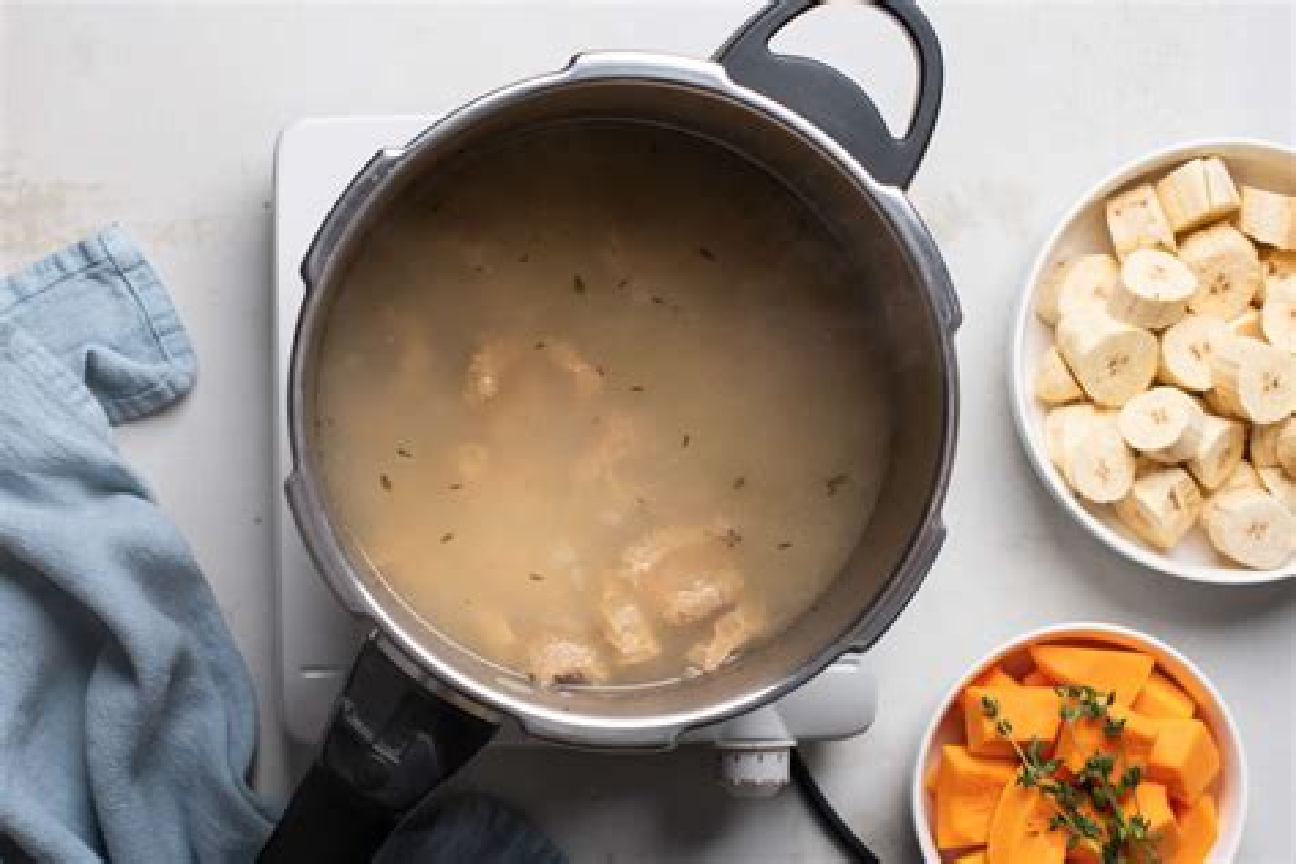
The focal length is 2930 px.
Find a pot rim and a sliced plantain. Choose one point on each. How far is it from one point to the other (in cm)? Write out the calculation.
Pot rim: pixel (381, 611), depth ~ 98.8 cm
Sliced plantain: pixel (1108, 356), depth ~ 113.5 cm
Offset in the image plane ~ 28.3 cm
Depth offset = 113.5 - 98.8 = 14.7 cm
Distance = sqrt(offset in the image plane**2 + depth offset**2) = sqrt(28.3**2 + 14.7**2) = 31.9 cm
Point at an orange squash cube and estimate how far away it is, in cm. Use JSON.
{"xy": [1095, 668], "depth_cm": 114.1}
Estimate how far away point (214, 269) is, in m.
1.15
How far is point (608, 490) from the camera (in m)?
1.06
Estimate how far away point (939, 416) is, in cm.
100.8
